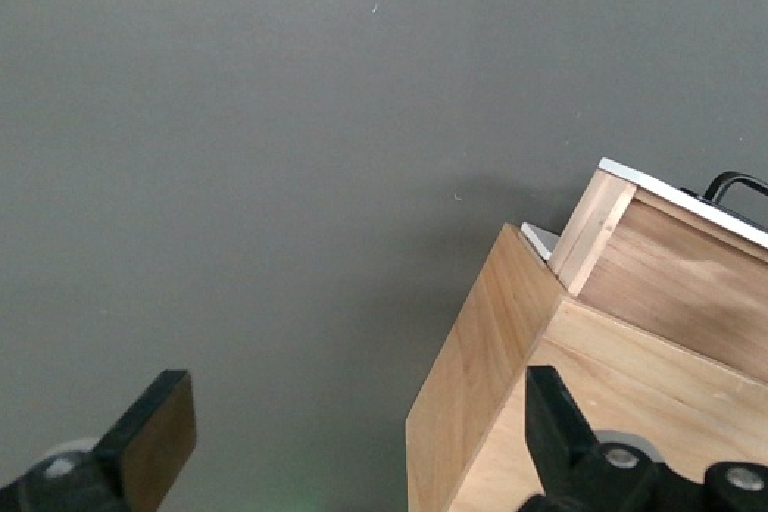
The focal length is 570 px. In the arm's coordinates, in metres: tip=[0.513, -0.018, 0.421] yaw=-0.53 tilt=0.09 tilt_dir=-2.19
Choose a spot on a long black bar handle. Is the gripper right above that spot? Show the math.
Long black bar handle: at (721, 184)
Where the gripper would land: (390, 178)
Offset right in the picture ≈ 0.254 m
Offset up in the picture ≈ 0.014 m
Picture right, in the arm's axes = (cos(yaw), sin(yaw)) = (cos(-0.53), sin(-0.53)) = (0.863, -0.506)
Picture up, in the arm's axes = (-sin(yaw), cos(yaw)) = (0.506, 0.863)
Move = offset right * picture right + offset up * picture up = 0.254 * (0.863, -0.506) + 0.014 * (0.506, 0.863) = (0.226, -0.116) m
Target = tip + move = (0.513, -0.018) + (0.226, -0.116) = (0.739, -0.134) m
Distance to move = sqrt(0.226^2 + (-0.116)^2) = 0.254 m
Lined up (within 0.02 m)? 0.254 >= 0.02, so no
